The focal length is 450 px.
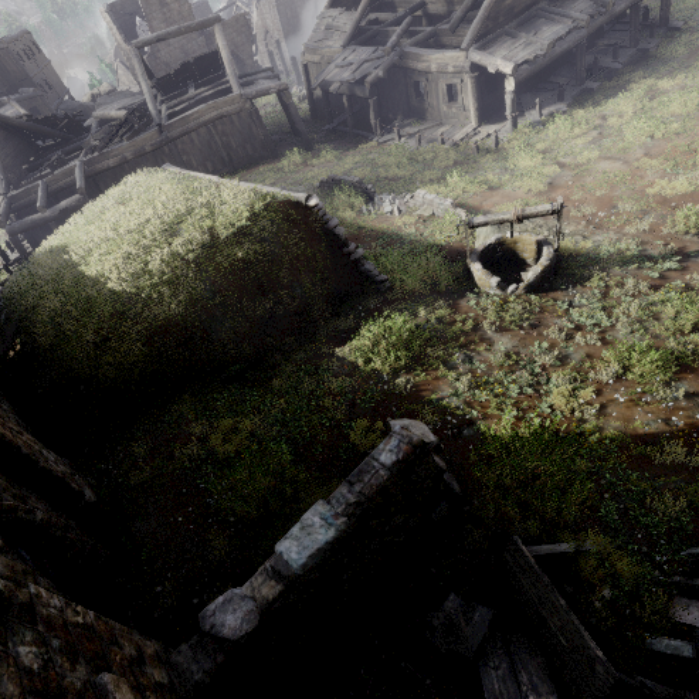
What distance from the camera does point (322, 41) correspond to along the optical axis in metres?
29.9

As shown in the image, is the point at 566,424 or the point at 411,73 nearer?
the point at 566,424

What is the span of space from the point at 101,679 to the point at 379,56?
2857 cm

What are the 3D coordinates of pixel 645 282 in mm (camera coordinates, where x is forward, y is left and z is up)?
(11058, -6739, 1461)

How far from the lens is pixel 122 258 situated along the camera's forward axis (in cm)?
1072

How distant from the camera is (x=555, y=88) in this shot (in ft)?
79.2

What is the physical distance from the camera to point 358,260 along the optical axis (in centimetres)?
1226

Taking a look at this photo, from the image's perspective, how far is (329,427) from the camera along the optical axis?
869cm

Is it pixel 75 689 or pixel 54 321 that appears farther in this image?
pixel 54 321

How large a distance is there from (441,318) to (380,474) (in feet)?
22.5

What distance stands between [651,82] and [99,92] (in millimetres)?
57526

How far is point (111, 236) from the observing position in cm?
1166

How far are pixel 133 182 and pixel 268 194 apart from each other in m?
5.99

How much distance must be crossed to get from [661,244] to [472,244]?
4630 mm

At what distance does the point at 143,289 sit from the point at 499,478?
27.2 feet

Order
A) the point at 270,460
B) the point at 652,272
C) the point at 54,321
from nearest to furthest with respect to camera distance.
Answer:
the point at 270,460
the point at 54,321
the point at 652,272

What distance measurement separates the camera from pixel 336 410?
29.9 feet

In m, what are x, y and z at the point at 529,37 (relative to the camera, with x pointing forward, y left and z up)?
(21.79, -7.79, 13.53)

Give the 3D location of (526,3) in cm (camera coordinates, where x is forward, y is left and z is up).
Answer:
(2288, -800, 1568)

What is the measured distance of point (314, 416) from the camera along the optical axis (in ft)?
28.8

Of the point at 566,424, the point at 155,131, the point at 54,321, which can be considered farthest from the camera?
the point at 155,131

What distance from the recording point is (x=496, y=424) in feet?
27.5

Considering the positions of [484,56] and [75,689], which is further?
[484,56]
